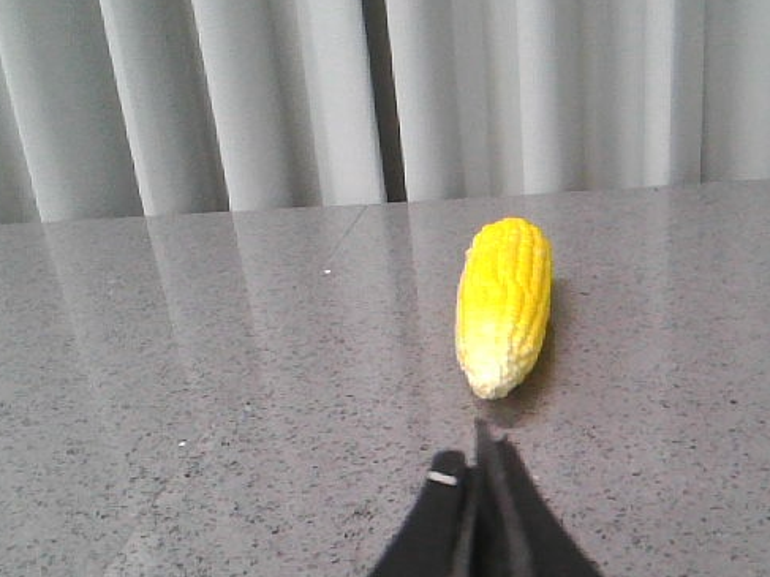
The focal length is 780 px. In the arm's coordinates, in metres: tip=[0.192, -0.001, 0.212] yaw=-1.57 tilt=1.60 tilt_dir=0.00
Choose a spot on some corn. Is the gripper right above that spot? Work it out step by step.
Corn: at (505, 304)
Spot straight below the gripper: below the image
Offset right in the image ≈ 0.006 m
Offset up in the image ≈ 0.246 m
Image right, in the arm's axes = (cos(yaw), sin(yaw)) = (cos(-1.57), sin(-1.57)) = (0.001, -1.000)
Image up, in the arm's axes = (-sin(yaw), cos(yaw)) = (1.000, 0.001)
Move = offset right · image right + offset up · image up = 0.006 · (0.001, -1.000) + 0.246 · (1.000, 0.001) = (0.246, -0.006) m
New position = tip + move = (0.192, -0.001) + (0.246, -0.006) = (0.438, -0.007) m
Length of the move = √(0.246² + (-0.006)²) = 0.246 m
Lined up (within 0.02 m)? 0.246 ≥ 0.02, so no
